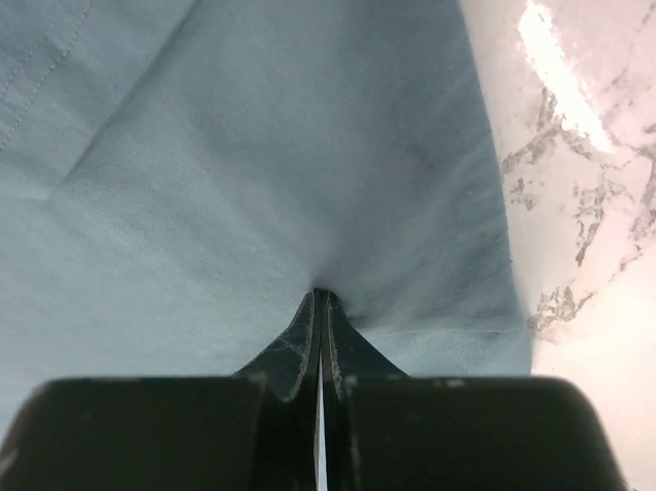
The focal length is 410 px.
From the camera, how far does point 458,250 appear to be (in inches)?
4.91

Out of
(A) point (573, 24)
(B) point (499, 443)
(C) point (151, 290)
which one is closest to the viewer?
(B) point (499, 443)

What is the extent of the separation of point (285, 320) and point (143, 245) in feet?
0.207

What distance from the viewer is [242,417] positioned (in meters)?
0.032

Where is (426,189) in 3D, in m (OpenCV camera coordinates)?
(0.028, -0.016, 0.116)

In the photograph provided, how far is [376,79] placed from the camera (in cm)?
10.3

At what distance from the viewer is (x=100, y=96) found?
12.3 cm

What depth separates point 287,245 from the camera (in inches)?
5.52

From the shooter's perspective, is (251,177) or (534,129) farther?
(251,177)

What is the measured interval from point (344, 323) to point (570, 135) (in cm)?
7.5

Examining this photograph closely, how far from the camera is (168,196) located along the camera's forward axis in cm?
14.1

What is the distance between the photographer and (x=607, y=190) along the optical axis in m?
0.106

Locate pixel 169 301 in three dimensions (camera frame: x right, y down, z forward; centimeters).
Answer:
(-6.8, 2.4, 17.3)

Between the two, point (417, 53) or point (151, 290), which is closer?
point (417, 53)

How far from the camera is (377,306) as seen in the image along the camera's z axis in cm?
14.4

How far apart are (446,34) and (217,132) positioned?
0.068 meters

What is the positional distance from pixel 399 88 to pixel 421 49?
0.41 inches

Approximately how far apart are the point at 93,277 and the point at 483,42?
172 millimetres

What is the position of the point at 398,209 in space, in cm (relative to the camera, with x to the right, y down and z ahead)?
(2.1, -1.1, 12.2)

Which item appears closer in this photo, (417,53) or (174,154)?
(417,53)

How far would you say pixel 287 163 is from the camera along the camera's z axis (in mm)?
122

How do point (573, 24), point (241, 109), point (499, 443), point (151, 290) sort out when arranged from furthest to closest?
point (151, 290) → point (241, 109) → point (573, 24) → point (499, 443)

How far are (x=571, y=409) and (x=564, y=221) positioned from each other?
96 mm
